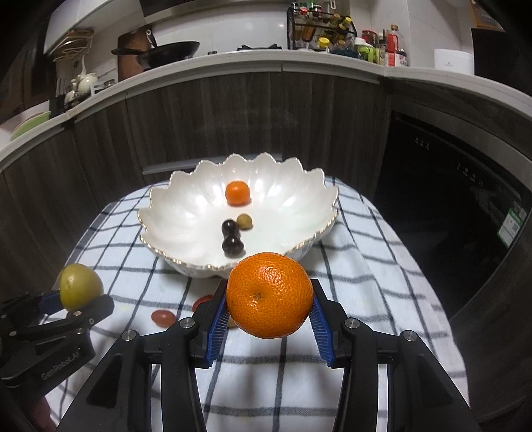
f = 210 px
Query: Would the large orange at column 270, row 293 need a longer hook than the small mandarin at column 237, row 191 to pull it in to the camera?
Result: no
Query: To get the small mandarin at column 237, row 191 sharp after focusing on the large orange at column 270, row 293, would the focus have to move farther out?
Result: yes
